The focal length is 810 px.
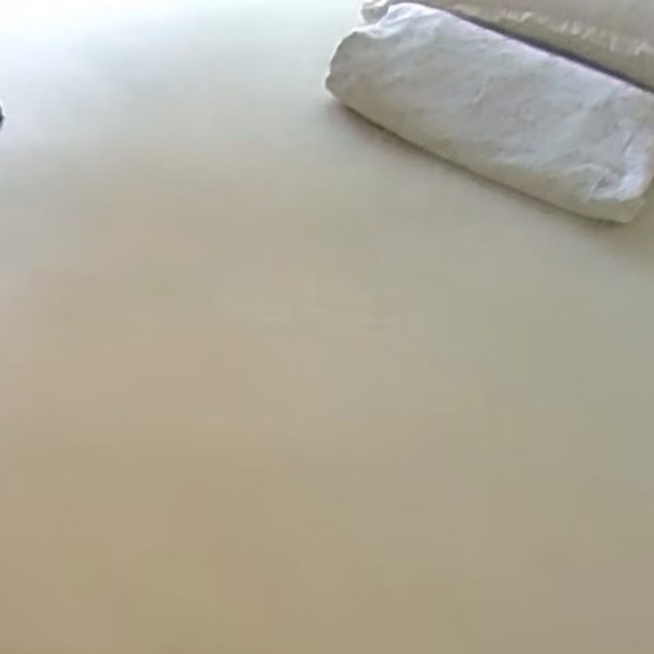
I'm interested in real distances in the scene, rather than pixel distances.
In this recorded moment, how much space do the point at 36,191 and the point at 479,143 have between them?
2.102ft

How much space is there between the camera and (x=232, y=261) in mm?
1058

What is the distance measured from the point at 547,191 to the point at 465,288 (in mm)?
207

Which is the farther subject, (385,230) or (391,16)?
(391,16)

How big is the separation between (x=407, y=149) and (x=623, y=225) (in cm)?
34.1

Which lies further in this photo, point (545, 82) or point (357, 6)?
point (357, 6)

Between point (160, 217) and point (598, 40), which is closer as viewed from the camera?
point (160, 217)

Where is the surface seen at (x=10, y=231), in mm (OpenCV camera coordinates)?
(-424, -128, 1087)

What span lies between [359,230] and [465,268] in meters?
0.16

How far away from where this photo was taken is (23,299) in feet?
3.42

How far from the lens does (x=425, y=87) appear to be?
1252 millimetres

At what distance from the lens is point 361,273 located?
3.543ft

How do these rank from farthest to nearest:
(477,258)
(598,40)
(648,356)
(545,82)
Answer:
(598,40) → (545,82) → (477,258) → (648,356)

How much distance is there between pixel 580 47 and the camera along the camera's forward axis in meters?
1.39

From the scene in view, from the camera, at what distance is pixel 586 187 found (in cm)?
113.7

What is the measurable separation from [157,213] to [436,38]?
1.817ft

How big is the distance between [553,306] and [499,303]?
2.74 inches

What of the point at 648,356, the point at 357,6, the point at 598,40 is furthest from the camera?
the point at 357,6

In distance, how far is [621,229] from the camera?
1.13 meters

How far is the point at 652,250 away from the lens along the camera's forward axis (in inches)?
43.40

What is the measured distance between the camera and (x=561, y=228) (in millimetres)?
1139

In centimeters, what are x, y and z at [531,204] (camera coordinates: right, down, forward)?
(29.7, -17.8, 117.0)

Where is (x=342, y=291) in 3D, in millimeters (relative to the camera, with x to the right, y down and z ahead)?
(21, -46, 1055)
